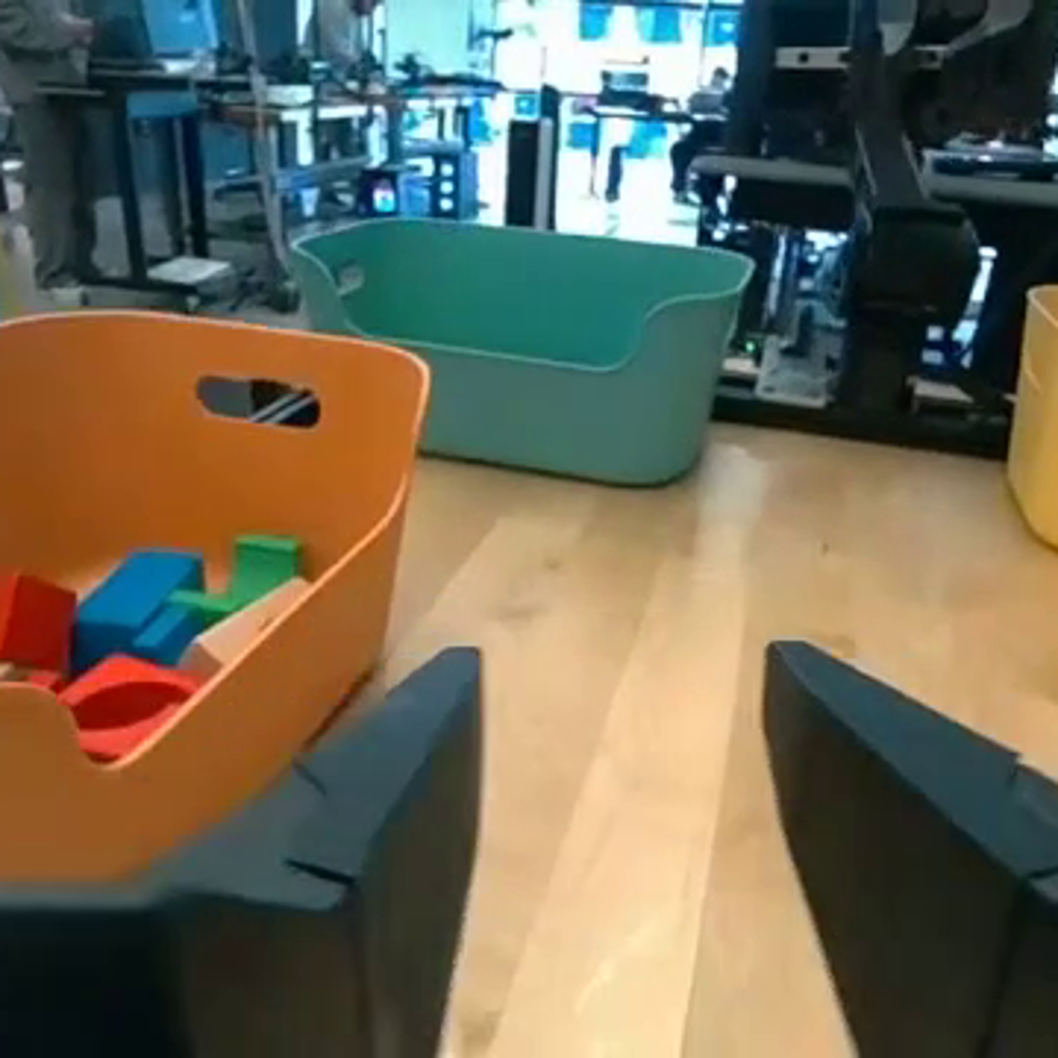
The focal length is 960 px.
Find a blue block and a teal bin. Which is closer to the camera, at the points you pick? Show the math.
Blue block: at (151, 574), depth ≈ 38.4 cm
Teal bin: at (568, 327), depth ≈ 69.7 cm
Compare the depths: 38.4 < 69.7
Answer: blue block
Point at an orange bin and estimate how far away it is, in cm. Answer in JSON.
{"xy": [19, 445], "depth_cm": 39.6}
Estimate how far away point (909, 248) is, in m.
0.616
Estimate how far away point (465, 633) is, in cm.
41.8
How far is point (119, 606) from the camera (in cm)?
36.0
